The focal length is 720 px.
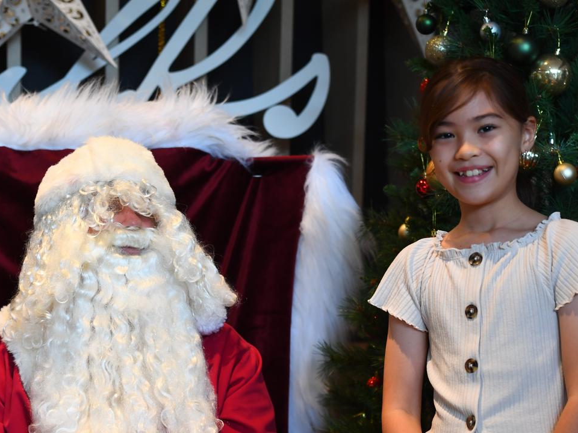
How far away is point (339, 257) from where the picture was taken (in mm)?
2351

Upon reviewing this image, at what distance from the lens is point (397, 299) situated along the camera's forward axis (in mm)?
1685

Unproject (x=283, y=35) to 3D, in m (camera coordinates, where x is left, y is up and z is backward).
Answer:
(0.02, 0.79, -3.14)

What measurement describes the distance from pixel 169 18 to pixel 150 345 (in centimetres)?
182

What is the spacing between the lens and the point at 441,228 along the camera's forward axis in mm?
2019

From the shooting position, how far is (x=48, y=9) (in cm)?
266

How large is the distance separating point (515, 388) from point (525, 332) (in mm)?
116

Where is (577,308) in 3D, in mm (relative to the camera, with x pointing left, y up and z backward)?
(-557, -179, -1412)

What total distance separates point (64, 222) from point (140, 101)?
27.1 inches

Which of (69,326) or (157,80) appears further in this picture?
(157,80)

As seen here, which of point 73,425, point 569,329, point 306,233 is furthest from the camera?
point 306,233

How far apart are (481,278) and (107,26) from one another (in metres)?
1.98

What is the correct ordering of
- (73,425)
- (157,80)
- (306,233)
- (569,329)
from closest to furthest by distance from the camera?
(569,329), (73,425), (306,233), (157,80)

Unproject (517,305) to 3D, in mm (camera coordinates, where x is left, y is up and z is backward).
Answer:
(-466, -181, -1484)

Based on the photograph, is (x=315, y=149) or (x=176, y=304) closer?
(x=176, y=304)

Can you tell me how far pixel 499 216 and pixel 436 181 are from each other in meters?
0.35

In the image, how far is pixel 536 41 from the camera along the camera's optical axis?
188 centimetres

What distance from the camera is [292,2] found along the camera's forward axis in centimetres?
315

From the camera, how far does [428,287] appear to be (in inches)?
64.2

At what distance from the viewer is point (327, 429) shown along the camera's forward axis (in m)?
2.27

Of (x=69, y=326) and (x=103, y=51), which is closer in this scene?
(x=69, y=326)

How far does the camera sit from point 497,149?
153cm

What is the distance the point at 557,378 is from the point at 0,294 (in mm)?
1659
